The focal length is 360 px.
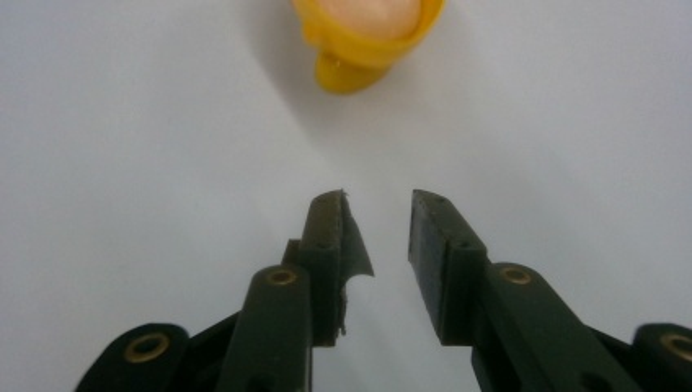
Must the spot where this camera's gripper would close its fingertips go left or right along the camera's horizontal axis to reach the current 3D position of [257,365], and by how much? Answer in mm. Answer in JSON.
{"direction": "left", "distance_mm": 22}

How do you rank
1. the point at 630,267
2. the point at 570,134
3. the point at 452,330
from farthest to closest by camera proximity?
the point at 570,134
the point at 630,267
the point at 452,330

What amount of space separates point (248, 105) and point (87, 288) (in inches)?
4.41

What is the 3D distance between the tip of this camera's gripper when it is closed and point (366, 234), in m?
0.057

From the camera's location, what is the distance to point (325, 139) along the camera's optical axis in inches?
7.26

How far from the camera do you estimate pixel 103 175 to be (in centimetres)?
16.8

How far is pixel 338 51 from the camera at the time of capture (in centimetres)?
15.8

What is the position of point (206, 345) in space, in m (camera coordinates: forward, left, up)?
(0.064, 0.025, -0.027)

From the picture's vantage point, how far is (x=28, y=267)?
5.95 inches

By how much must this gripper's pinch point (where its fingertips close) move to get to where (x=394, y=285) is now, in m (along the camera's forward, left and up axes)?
(0.050, -0.013, -0.034)

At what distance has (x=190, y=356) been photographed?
6.0 centimetres

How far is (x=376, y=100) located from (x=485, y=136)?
0.063 meters

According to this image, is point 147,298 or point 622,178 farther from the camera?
point 622,178

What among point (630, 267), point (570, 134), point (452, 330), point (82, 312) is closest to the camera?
point (452, 330)

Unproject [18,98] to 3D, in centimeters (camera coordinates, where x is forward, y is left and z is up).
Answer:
(17.9, 16.6, 4.9)

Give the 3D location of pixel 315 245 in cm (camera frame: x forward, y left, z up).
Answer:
(7.9, 0.7, -1.1)

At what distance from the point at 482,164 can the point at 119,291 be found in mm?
182

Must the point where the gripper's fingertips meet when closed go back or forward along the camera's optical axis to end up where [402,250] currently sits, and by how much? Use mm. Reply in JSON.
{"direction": "forward", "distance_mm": 55}

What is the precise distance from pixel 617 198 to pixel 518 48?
0.346 ft

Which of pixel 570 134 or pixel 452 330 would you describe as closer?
pixel 452 330

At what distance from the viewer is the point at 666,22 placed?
241 mm

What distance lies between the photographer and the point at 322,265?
0.254 ft

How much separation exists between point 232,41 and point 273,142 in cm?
7.0

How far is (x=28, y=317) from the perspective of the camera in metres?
0.144

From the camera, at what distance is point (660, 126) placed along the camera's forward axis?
20.8 centimetres

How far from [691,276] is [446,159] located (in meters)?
0.134
